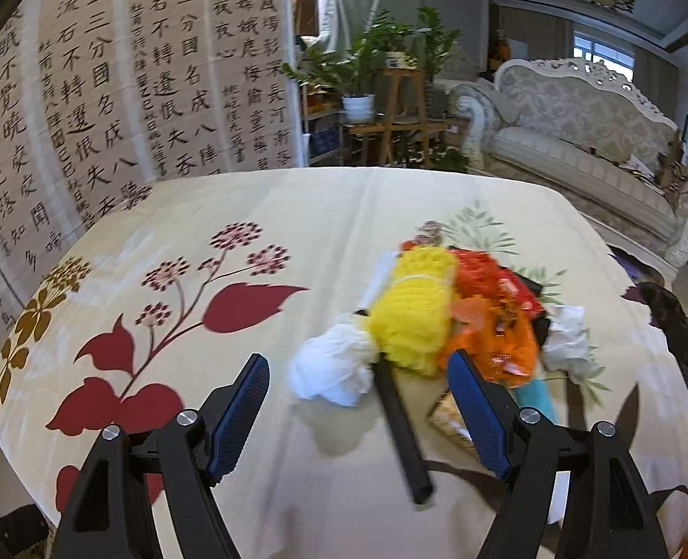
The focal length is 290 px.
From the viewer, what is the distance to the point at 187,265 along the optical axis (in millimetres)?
265

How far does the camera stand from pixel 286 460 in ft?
0.436

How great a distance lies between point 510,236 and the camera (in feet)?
0.913

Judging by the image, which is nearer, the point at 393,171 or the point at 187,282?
the point at 187,282

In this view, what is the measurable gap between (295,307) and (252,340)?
0.138 feet

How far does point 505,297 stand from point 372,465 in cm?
12.8

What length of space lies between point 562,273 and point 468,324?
0.593ft

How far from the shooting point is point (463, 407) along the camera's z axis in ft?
0.302

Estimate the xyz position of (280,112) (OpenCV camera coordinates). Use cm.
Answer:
(-25.6, -66.0, 100.3)

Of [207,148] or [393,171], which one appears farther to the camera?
[207,148]

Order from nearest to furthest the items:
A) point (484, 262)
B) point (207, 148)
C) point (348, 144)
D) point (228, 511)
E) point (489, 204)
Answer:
point (228, 511), point (484, 262), point (489, 204), point (207, 148), point (348, 144)

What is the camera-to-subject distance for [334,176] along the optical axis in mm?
405

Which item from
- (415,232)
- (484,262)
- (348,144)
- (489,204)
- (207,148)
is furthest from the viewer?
(348,144)

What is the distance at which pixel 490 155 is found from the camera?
1.479m

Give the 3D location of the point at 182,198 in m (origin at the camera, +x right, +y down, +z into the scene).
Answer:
(-0.253, -0.126, 0.394)

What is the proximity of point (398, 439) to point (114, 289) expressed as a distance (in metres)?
0.303

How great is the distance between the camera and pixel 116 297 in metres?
0.232

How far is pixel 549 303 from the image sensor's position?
0.203 m

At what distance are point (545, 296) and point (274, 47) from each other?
116.1cm

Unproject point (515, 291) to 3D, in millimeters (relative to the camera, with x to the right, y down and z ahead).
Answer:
(127, 9, 190)

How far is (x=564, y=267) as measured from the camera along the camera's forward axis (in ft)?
0.774

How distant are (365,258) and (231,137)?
3.050ft

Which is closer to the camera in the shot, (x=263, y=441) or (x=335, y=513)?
(x=335, y=513)
